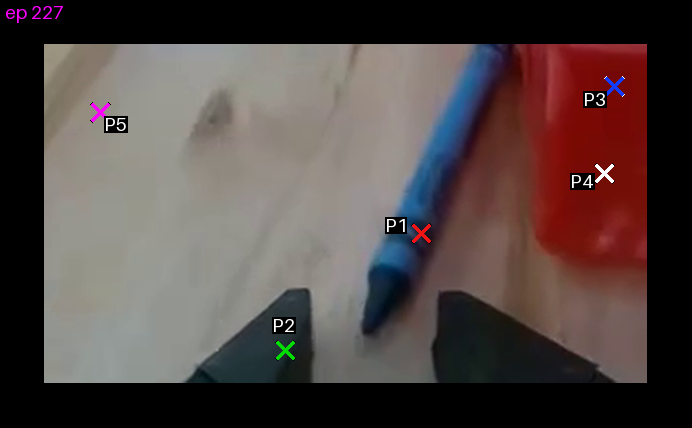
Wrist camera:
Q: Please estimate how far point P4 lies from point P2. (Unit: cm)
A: 5.1 cm
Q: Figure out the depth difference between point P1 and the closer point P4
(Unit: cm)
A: 2.8 cm
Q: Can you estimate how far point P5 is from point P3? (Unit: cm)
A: 11.7 cm
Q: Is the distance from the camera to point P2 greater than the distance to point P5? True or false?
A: false
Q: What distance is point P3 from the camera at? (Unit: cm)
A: 7.5 cm
